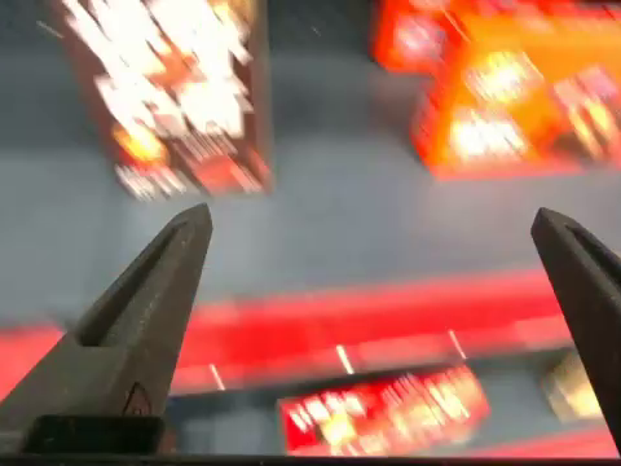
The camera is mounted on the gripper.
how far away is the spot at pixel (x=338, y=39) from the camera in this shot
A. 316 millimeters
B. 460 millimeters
B.

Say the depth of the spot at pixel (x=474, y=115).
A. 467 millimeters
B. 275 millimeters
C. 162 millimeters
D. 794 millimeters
B.

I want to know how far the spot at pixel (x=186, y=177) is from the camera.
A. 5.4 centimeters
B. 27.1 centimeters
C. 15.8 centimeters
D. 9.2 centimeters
B.

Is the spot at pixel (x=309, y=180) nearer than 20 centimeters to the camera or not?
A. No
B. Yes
A.

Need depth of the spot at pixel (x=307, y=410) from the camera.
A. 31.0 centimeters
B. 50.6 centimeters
B.

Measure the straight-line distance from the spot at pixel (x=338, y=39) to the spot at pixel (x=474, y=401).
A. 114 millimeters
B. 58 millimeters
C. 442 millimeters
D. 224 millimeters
C.

